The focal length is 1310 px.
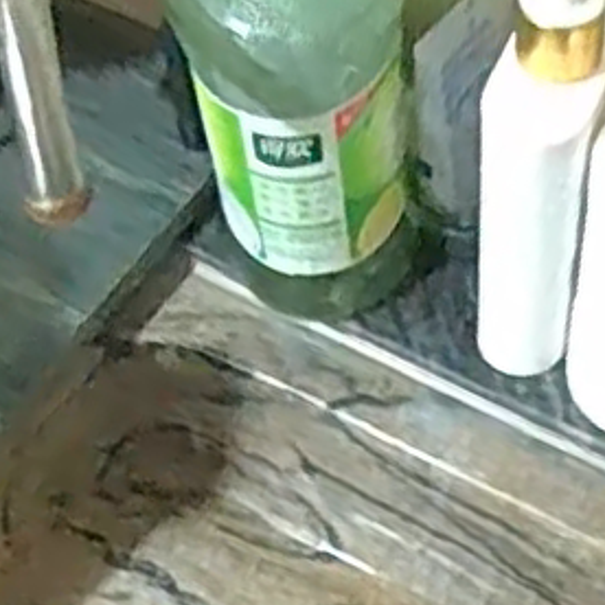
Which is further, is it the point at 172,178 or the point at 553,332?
the point at 172,178

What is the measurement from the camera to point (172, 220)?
643mm

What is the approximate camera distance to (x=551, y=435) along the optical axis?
589 mm

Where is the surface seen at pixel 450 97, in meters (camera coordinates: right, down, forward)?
(0.061, -0.084, 0.535)

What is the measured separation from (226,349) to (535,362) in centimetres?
15.0

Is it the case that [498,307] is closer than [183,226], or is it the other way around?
[498,307]

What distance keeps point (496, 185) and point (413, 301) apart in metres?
0.130

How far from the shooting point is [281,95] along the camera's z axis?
0.492m

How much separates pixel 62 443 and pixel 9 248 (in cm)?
11.1

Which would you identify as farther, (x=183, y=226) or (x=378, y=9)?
(x=183, y=226)

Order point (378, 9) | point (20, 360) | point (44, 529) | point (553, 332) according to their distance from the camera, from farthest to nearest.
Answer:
point (44, 529), point (20, 360), point (553, 332), point (378, 9)

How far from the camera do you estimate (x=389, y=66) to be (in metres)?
0.517

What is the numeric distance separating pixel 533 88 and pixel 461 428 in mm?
195

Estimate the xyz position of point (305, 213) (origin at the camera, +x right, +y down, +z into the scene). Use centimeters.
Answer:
(0.2, -3.7, 54.9)

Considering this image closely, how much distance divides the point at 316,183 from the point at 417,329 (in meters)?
0.110

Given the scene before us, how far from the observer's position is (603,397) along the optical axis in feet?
1.830

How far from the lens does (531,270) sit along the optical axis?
52.4 cm

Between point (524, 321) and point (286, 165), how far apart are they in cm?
12.5

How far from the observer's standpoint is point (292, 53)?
48.9cm

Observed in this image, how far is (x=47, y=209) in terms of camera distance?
0.409 m

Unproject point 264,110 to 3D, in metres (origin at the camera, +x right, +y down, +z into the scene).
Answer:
(-0.015, -0.073, 0.504)

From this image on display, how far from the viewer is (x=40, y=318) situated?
24.20 inches

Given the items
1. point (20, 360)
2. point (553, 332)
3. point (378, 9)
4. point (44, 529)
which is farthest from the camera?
point (44, 529)
